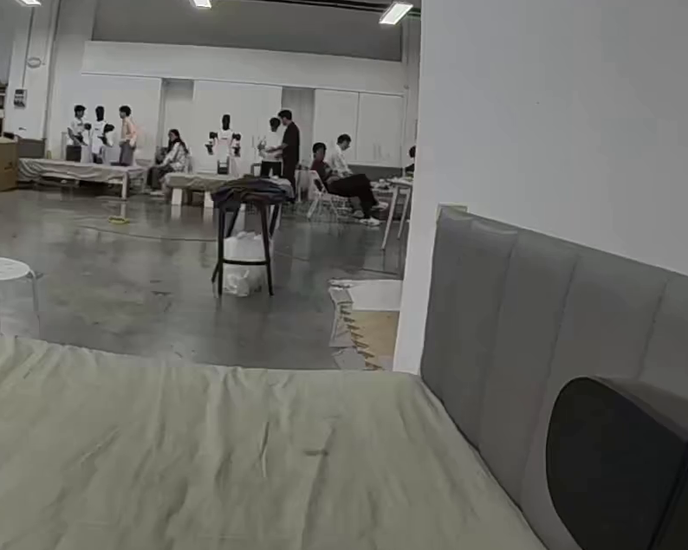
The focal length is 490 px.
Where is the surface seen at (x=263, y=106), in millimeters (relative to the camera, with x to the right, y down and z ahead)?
(-1389, -2931, 8208)

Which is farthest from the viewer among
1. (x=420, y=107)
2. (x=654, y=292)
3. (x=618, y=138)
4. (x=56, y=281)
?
(x=56, y=281)

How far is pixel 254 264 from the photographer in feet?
10.279

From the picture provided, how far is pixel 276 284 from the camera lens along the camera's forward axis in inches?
142.68

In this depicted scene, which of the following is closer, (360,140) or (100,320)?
(100,320)

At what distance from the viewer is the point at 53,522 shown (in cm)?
50.6

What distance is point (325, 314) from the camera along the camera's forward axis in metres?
3.048

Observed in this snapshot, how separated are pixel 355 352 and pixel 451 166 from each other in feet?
4.635

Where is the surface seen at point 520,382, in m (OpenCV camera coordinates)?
(0.257, 0.165, 0.701)

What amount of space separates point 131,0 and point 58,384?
894.5 cm

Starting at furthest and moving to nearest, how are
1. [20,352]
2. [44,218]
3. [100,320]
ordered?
1. [44,218]
2. [100,320]
3. [20,352]

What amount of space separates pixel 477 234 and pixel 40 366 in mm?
884

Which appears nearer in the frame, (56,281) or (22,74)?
(56,281)

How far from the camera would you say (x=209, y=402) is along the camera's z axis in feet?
2.963

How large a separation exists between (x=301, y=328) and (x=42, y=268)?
1938 millimetres

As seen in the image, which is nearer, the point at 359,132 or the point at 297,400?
the point at 297,400

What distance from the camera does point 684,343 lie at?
1.342 feet

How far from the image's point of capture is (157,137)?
26.191ft

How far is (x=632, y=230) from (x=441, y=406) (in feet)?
1.819

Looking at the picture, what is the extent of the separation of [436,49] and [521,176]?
0.645 m

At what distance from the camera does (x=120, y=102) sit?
769.9cm

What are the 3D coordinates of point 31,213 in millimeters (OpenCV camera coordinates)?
(-3680, -567, 5039)

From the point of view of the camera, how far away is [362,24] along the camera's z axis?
8.283 m
